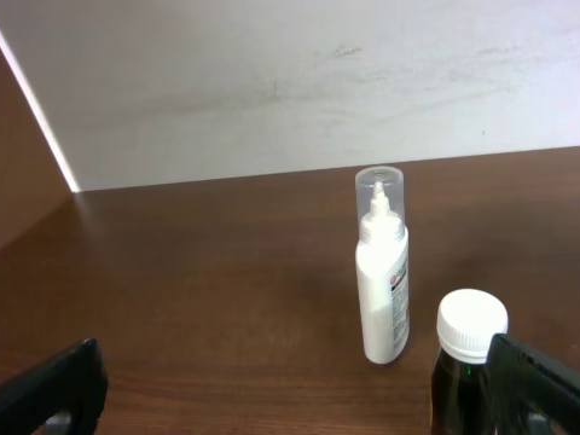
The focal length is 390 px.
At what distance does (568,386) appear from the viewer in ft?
0.218

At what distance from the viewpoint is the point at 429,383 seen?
27.2cm

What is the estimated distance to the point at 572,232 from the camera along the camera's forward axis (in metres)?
0.389

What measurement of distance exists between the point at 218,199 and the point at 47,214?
0.320m

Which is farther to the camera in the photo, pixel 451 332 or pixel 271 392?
pixel 271 392

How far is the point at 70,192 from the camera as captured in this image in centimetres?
75.7

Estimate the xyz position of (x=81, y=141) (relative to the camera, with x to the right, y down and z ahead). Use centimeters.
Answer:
(-37.4, -13.5, 70.7)

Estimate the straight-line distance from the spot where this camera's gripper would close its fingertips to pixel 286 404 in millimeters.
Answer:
209

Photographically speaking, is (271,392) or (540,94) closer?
(271,392)

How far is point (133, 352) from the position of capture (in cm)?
35.2

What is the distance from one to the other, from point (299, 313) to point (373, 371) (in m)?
0.092

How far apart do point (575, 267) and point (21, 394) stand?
1.350ft

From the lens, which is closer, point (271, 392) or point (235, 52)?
point (271, 392)

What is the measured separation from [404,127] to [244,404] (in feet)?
1.513

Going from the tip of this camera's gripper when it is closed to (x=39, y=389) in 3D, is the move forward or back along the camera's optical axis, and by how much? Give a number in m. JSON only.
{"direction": "back", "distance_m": 0.023}

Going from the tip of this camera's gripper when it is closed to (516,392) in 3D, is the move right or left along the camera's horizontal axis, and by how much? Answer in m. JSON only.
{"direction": "right", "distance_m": 0.047}

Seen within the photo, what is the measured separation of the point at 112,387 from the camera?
0.322 meters

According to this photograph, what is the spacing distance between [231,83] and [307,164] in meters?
0.175

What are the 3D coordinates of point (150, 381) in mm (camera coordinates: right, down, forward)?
(-113, 133, 319)

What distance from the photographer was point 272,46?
0.566 meters

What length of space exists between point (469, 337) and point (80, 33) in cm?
68.1

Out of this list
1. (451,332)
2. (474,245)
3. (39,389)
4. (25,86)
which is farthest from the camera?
(25,86)

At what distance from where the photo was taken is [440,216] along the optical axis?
45.9 cm

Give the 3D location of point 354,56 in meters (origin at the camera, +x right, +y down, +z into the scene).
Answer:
(0.092, -0.228, 0.553)

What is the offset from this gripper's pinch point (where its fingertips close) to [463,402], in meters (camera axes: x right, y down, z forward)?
(0.081, 0.054, 0.087)

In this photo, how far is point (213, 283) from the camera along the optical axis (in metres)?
0.424

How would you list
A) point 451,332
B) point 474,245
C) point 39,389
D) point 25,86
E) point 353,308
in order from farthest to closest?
point 25,86, point 474,245, point 353,308, point 451,332, point 39,389
